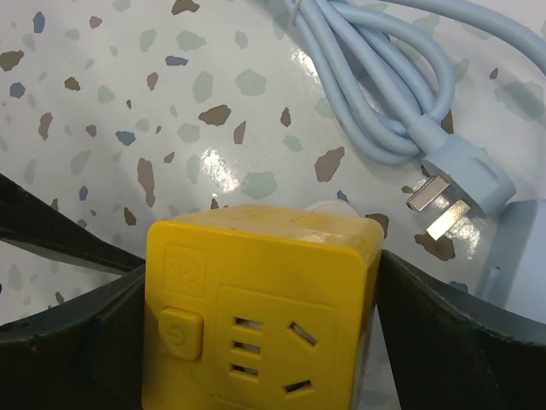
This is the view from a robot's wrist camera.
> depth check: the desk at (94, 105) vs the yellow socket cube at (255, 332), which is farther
The desk, by depth.
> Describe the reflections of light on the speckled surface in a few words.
small, bright white glare spots
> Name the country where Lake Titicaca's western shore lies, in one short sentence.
The western shore of Lake Titicaca lies in Peru.
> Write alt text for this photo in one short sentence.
A yellow socket cube sits between black gripper fingers on a speckled surface, near a coiled pale-blue cable.
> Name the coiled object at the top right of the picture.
a pale-blue power cable
